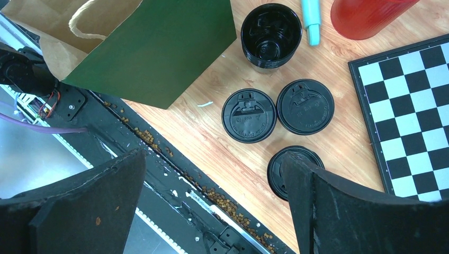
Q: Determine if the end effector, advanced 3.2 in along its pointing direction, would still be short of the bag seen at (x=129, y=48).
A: Yes
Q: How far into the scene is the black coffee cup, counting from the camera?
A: Approx. 15.2 in
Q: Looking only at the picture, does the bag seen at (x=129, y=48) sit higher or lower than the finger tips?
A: Higher
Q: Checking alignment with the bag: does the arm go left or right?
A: Left
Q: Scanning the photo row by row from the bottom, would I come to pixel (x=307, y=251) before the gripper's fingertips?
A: Yes
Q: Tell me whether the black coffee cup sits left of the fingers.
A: No
